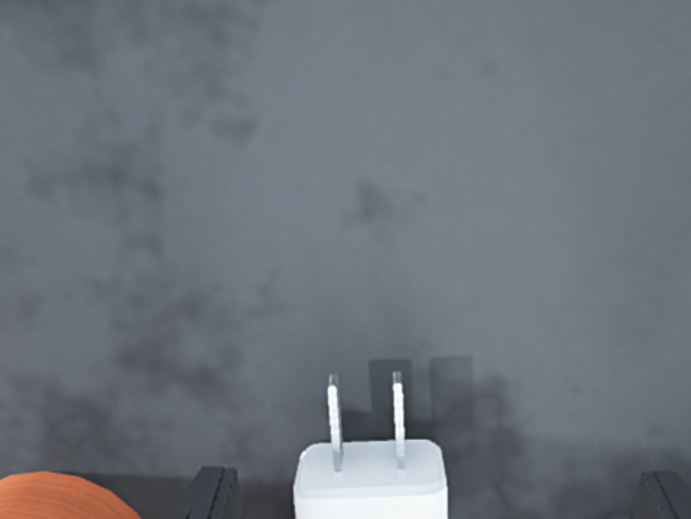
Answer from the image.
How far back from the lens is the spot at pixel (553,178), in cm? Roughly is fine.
Approx. 12 centimetres.
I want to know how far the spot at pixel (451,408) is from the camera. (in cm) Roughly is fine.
Approx. 13 centimetres.
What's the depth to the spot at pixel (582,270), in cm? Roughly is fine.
Approx. 13 centimetres.
